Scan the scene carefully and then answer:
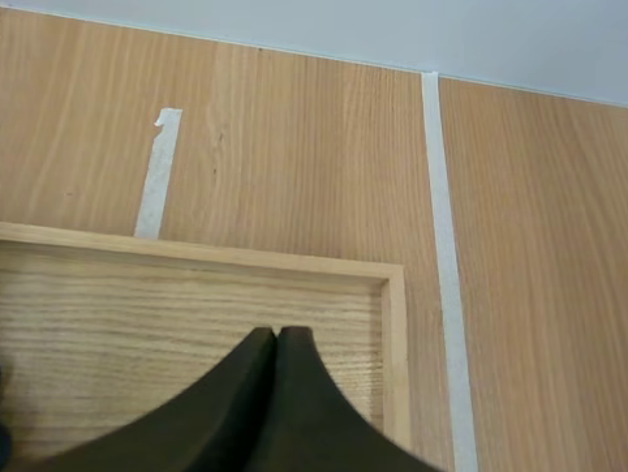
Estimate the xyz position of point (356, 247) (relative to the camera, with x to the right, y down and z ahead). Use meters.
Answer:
(0.024, 0.006, 0.280)

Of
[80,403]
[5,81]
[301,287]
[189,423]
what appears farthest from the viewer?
[5,81]

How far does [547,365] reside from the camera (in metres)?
0.27

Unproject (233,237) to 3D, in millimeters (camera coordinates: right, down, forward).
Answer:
(-42, 1, 270)

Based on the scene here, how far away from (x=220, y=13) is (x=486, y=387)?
10.35 inches

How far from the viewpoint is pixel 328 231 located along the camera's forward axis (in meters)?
0.28

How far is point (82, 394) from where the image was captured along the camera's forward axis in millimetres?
222

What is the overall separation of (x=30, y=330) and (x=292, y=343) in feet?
0.56

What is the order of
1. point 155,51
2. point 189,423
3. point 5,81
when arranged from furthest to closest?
point 155,51, point 5,81, point 189,423

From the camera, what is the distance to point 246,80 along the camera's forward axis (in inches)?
12.33

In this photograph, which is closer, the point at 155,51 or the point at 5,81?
the point at 5,81

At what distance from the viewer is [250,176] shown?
28.7 centimetres

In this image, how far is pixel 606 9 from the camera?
11.26 inches

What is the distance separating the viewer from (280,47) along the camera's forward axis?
328mm

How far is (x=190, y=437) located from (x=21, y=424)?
18.9 cm

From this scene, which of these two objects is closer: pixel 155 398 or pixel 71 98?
pixel 155 398

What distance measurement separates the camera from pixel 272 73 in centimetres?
31.8

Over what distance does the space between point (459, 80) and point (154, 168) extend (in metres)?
0.21

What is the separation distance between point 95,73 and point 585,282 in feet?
1.04

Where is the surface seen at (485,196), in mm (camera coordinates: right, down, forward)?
(106, -25, 308)

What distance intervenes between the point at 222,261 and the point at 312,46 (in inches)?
6.54

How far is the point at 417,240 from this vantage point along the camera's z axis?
28.8 cm

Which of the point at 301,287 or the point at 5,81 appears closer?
the point at 301,287
